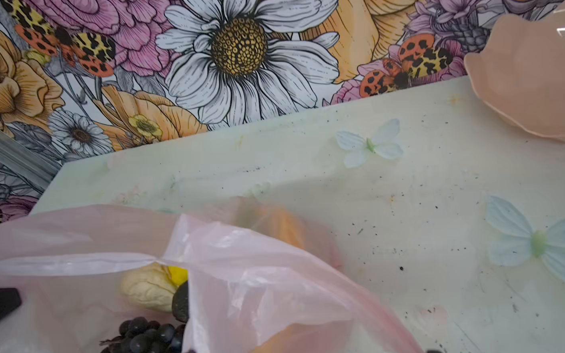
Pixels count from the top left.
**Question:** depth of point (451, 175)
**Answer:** That's 34 cm.

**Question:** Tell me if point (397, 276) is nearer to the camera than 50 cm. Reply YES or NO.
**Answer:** YES

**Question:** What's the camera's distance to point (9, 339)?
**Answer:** Roughly 23 cm.

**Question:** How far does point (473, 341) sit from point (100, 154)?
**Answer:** I'd say 82 cm.

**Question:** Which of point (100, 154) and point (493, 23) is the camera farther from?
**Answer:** The farther one is point (100, 154).

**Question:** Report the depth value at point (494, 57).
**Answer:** 38 cm, roughly.

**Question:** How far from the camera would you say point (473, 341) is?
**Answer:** 22 cm from the camera.

